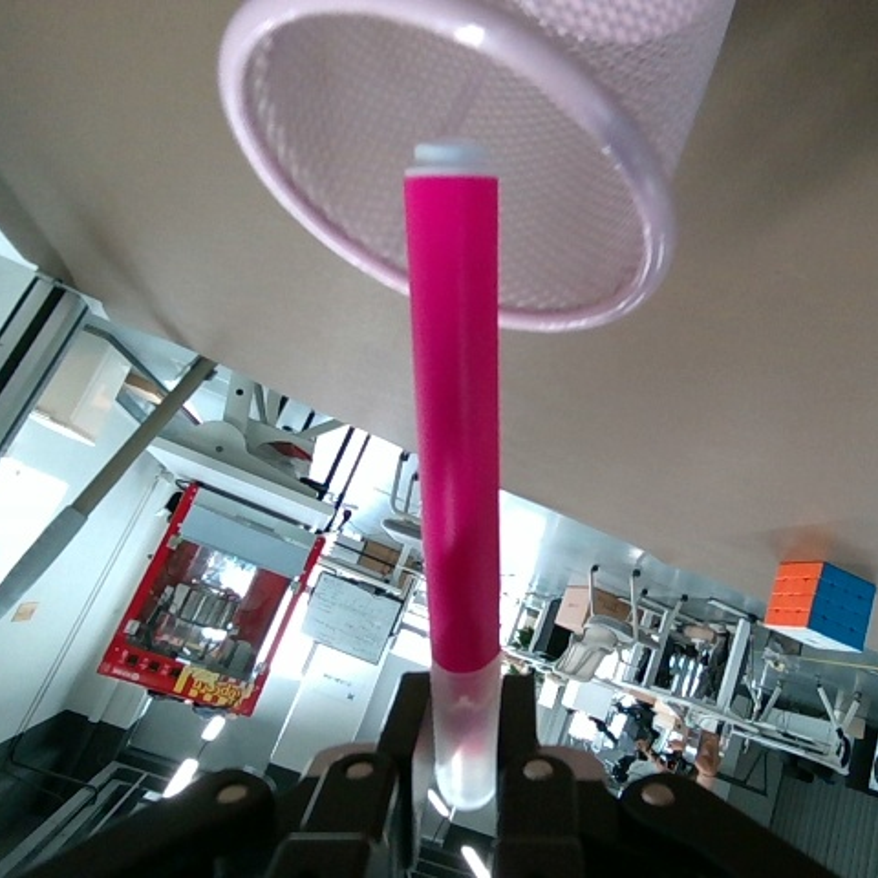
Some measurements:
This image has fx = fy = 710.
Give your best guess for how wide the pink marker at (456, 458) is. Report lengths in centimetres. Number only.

1.4

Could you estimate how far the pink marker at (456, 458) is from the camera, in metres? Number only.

0.123

